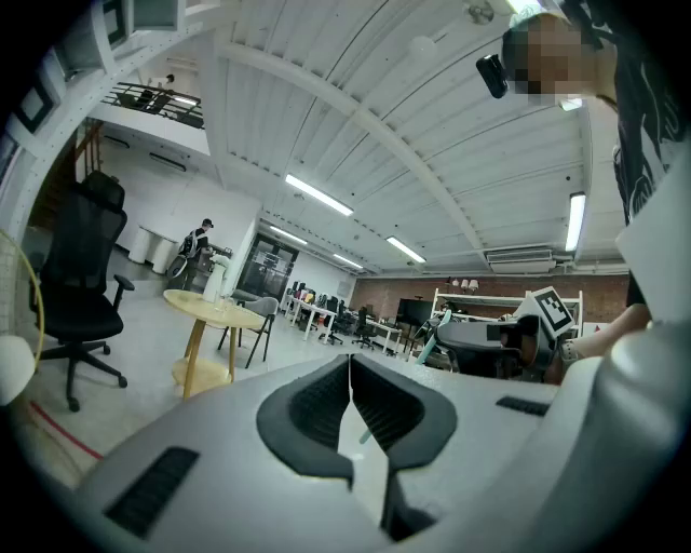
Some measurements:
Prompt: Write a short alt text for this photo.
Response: Fisheye view from a gripper in a bright, open workspace with chairs, a small round table and people in view.

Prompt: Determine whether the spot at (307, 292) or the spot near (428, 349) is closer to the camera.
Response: The spot near (428, 349)

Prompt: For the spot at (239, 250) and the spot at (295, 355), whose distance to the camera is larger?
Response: The spot at (239, 250)

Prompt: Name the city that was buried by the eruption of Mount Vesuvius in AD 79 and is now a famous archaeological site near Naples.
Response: The city was Pompeii.

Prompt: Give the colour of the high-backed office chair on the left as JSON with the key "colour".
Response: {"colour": "black"}

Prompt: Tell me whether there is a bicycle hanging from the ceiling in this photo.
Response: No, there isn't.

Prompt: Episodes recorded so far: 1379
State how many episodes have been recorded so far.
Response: So far, 1379 episodes have been recorded.

